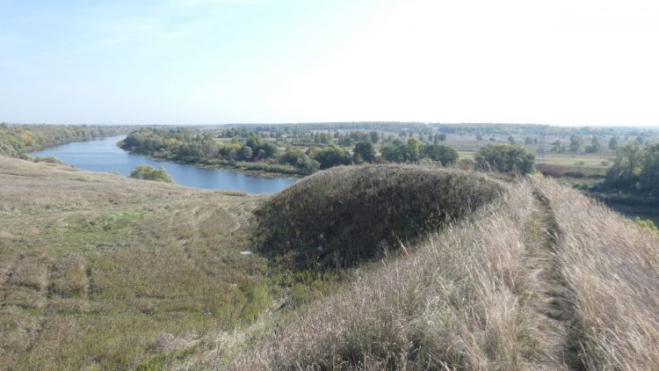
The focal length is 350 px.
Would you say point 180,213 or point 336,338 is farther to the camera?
point 180,213

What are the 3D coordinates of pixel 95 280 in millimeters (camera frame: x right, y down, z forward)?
(-6961, 2808, 10320)

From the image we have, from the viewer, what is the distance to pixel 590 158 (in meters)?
77.3

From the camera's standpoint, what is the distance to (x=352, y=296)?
4.44 m

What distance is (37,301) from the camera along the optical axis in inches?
353

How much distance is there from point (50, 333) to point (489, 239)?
905 centimetres

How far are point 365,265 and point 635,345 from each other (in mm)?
7871

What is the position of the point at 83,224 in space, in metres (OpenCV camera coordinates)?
(-11.03, 1.76, 15.59)

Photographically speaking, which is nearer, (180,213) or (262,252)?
(262,252)

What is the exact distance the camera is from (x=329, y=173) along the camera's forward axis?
18188 millimetres

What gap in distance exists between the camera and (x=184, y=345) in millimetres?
7055

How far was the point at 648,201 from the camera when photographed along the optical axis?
4375 centimetres

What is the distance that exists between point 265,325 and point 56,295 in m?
6.64

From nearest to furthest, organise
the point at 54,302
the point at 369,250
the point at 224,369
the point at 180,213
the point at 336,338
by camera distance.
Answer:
the point at 336,338 → the point at 224,369 → the point at 54,302 → the point at 369,250 → the point at 180,213

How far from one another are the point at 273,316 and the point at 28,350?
486cm

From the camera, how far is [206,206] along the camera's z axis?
66.3 feet

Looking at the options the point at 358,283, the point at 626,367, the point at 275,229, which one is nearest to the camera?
the point at 626,367

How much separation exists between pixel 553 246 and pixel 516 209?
2.47 m

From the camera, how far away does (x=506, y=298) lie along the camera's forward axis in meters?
3.43

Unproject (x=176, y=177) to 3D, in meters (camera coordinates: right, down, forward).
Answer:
(-34.40, -1.87, 77.88)

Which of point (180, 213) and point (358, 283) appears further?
point (180, 213)

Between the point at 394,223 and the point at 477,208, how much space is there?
296 centimetres

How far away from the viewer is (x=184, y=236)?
14.7 metres
